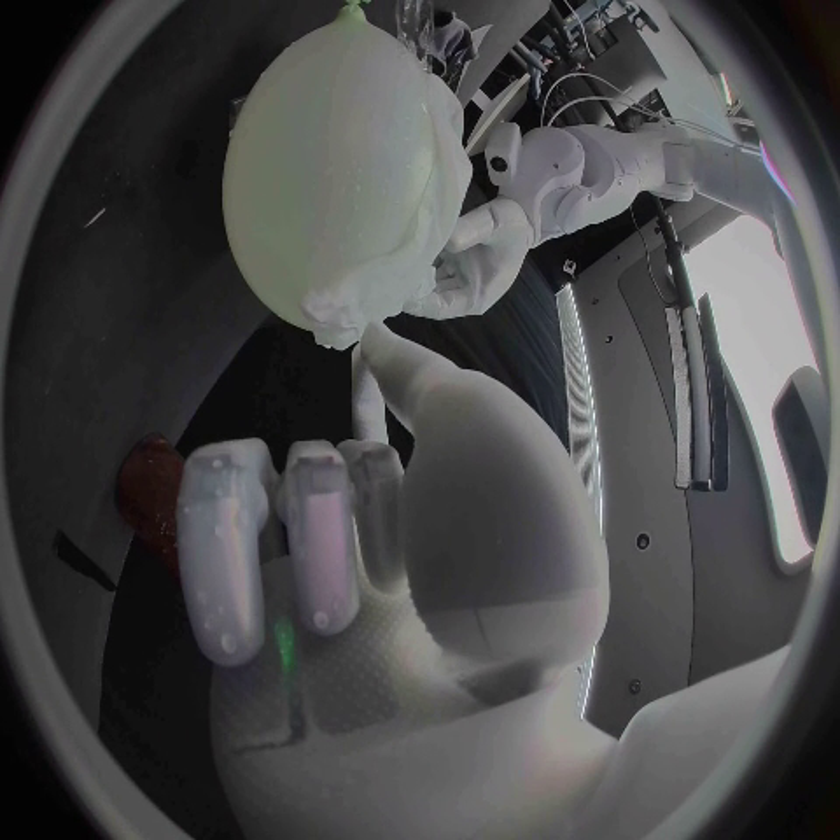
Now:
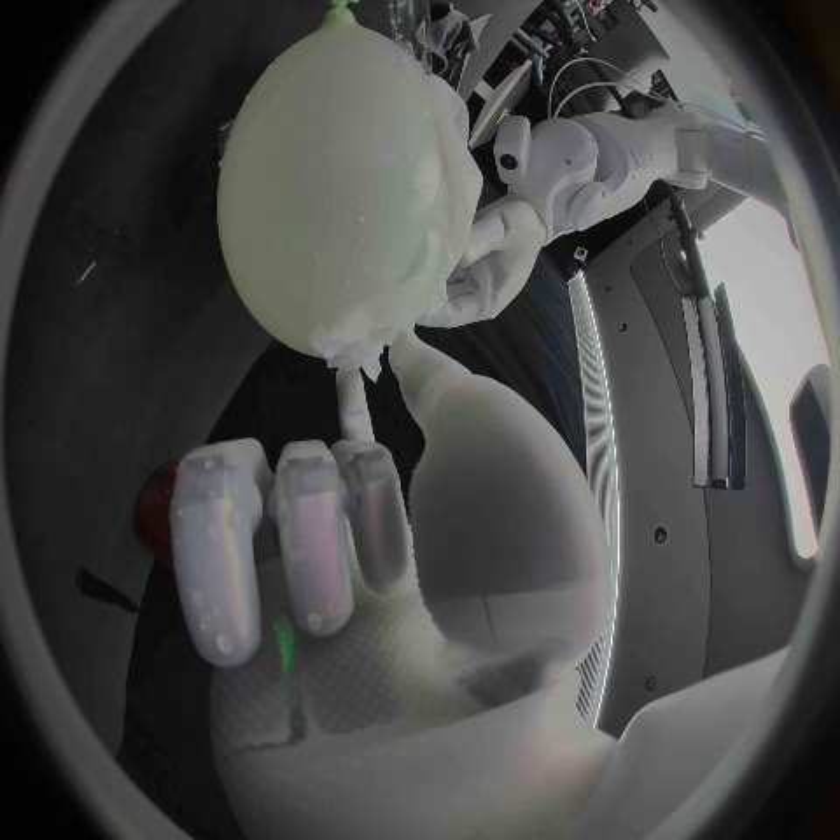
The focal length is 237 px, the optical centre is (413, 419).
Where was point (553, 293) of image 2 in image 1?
[541, 303]
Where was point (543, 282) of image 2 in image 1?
[531, 291]
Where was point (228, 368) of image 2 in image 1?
[219, 343]
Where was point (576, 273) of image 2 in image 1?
[564, 286]
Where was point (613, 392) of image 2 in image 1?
[597, 403]
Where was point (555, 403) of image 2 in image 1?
[541, 411]
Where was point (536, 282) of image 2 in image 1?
[524, 291]
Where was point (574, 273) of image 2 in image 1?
[562, 286]
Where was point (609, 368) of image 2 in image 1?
[595, 379]
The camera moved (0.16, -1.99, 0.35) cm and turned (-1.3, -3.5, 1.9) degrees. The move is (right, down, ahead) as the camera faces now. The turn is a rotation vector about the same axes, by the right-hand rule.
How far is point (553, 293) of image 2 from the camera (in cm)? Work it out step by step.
In image 1: (541, 303)
Lens distortion: too large to triangulate
Estimated depth: about 175.1 cm
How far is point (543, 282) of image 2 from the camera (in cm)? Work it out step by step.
In image 1: (531, 291)
Lens distortion: too large to triangulate
Estimated depth: about 167.4 cm
